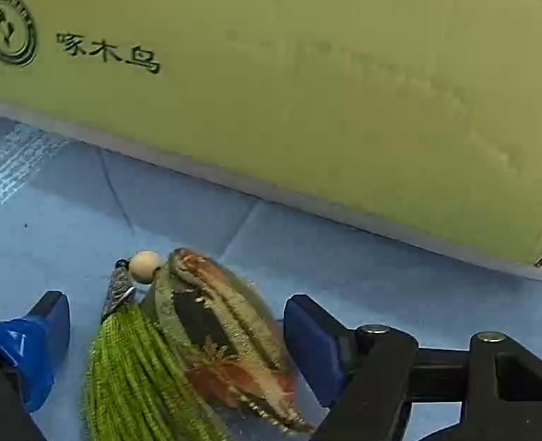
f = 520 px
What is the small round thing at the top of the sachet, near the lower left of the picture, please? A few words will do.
A pale, round bead
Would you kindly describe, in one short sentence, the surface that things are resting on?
The things are resting on a flat, blue surface.
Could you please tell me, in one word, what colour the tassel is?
Green
Camera-to-green tassel @ column 141, row 381 range, in inches? Leave out the unit.
4.9
